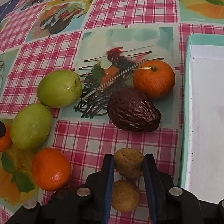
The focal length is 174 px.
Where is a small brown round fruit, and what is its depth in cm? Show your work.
Pixel: (128, 165)
Edges: (126, 177), (129, 147)
Apparent size = √((129 - 126)² + (177 - 147)²) = 30 px
Actual size ≈ 2.3 cm
Distance from the camera = focal length × actual size / apparent size = 174 × 2.3 / 30 = 13.3 cm
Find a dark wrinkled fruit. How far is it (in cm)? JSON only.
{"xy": [133, 109], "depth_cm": 12.6}
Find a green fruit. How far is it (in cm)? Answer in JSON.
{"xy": [31, 125], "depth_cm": 14.0}
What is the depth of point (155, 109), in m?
0.134
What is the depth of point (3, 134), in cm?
15.9
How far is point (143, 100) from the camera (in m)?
0.128
